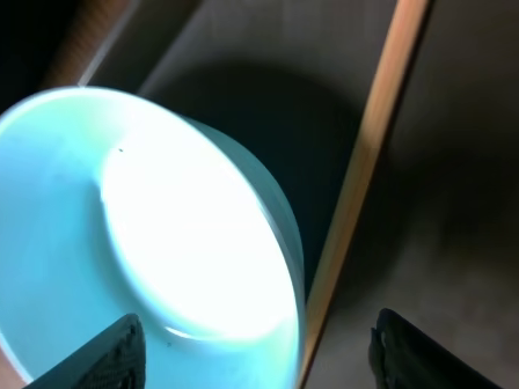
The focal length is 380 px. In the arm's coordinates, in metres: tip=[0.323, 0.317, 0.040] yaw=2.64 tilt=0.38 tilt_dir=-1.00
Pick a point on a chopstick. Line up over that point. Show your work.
Chopstick: pixel (360, 197)
Spot straight below the gripper: (296, 269)
Error right in the image ≈ 0.021 m
Error up in the image ≈ 0.030 m
Image right, in the arm's axes = (cos(yaw), sin(yaw)) = (cos(2.64), sin(2.64)) = (-0.877, 0.481)
Image up, in the arm's axes = (-sin(yaw), cos(yaw)) = (-0.481, -0.877)
Move = error right · image right + error up · image up = 0.021 · (-0.877, 0.481) + 0.030 · (-0.481, -0.877) = (-0.033, -0.016) m
New position = tip + move = (0.323, 0.317) + (-0.033, -0.016) = (0.290, 0.301) m
Distance to move = √((-0.033)² + (-0.016)²) = 0.037 m
Already lined up (within 0.02 m)? 0.037 ≥ 0.02, so no
